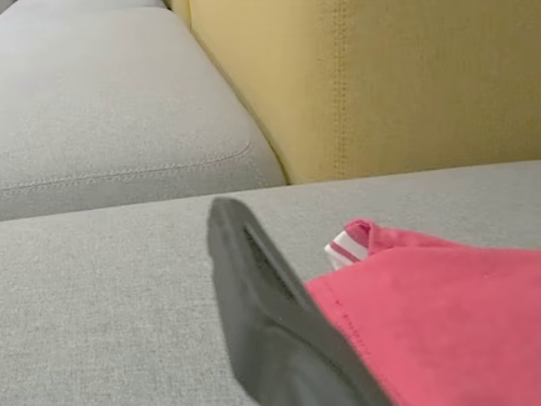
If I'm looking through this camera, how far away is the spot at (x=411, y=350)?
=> 261 millimeters
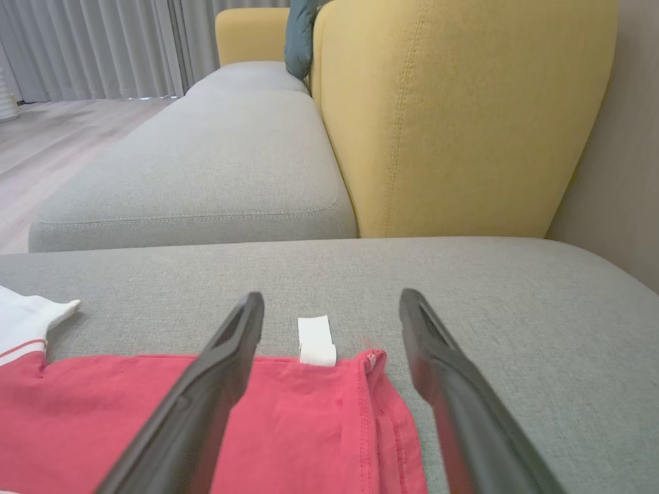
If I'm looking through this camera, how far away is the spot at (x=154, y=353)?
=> 245 millimeters
